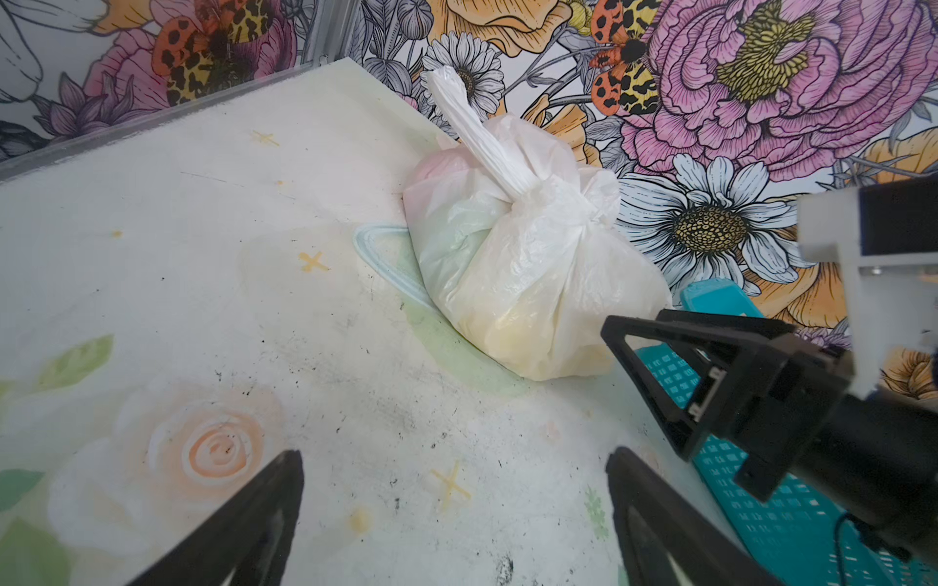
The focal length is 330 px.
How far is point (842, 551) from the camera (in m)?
0.276
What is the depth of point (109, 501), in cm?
14.5
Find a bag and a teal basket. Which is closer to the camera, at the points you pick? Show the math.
Bag: pixel (529, 265), depth ≈ 25.2 cm
Teal basket: pixel (786, 528), depth ≈ 31.3 cm
Compare the depths: 25.2 < 31.3
Answer: bag
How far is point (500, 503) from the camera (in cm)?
23.7
